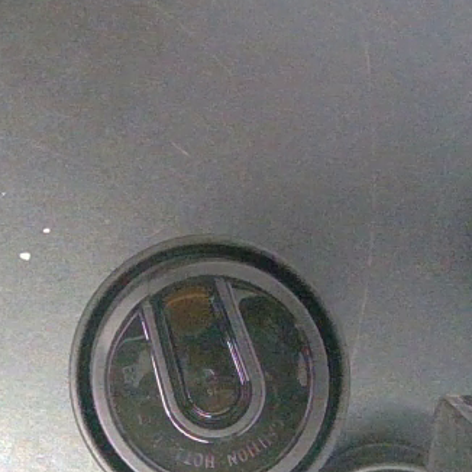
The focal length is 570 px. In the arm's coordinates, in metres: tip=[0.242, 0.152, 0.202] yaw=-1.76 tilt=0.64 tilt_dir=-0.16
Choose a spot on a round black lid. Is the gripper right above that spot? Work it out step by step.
Round black lid: at (212, 372)
Where the gripper would land: (176, 389)
Offset right in the image ≈ 0.010 m
Offset up in the image ≈ 0.004 m
Image right, in the arm's axes = (cos(yaw), sin(yaw)) = (cos(-1.76), sin(-1.76)) = (-0.188, -0.982)
Image up, in the arm's axes = (-sin(yaw), cos(yaw)) = (0.982, -0.188)
Move = offset right × image right + offset up × image up = 0.010 × (-0.188, -0.982) + 0.004 × (0.982, -0.188) = (0.002, -0.011) m
Target = tip + move = (0.242, 0.152) + (0.002, -0.011) = (0.244, 0.141) m
Distance to move = √(0.002² + (-0.011)²) = 0.011 m
Lined up (within 0.02 m)? 0.011 < 0.02, so yes
